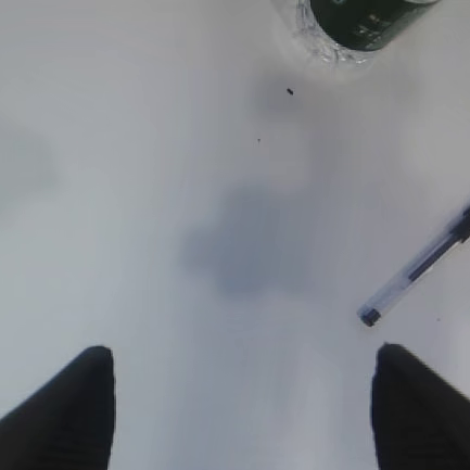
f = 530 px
### Should a planner that only sees the left half of the picture be able to grasp the bottle at pixel column 344, row 32?
No.

### When the bottle at pixel column 344, row 32 is dragged toward the photo's centre, which side of it leads, left or right?
Left.

